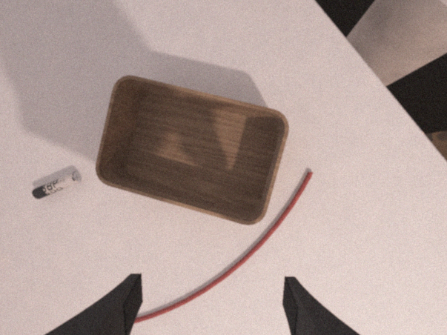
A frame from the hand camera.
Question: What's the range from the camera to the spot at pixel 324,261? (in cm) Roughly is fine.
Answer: About 20 centimetres.

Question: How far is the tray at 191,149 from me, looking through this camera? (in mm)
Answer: About 210 millimetres.

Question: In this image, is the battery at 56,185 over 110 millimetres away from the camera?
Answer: Yep.

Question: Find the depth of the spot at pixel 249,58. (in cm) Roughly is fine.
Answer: About 20 centimetres.

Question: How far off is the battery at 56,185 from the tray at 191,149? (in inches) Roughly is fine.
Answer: About 5 inches.

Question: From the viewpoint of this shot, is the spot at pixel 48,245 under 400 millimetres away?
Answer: Yep.

